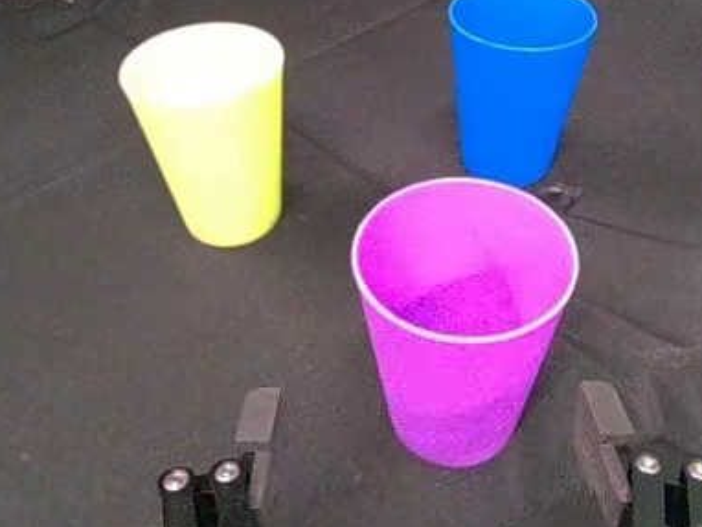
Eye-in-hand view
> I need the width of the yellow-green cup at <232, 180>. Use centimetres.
5.4 cm
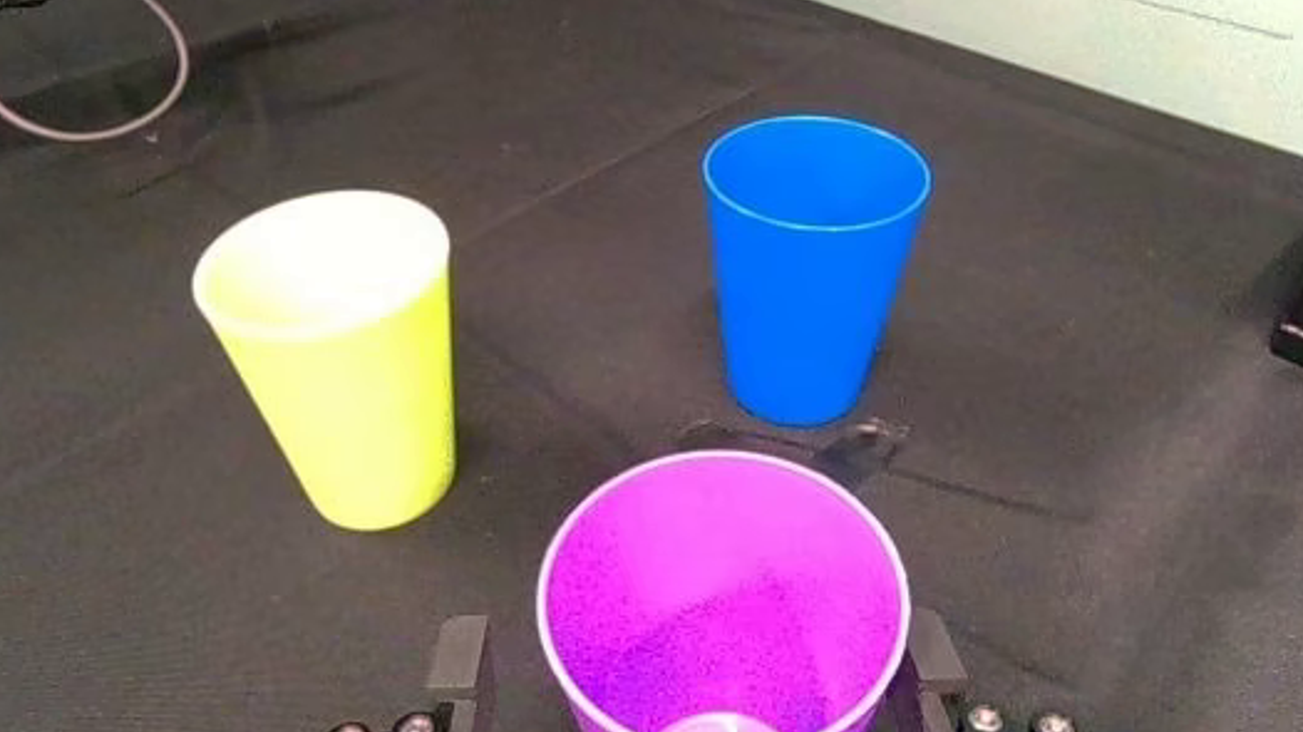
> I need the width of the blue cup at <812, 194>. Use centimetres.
5.4 cm
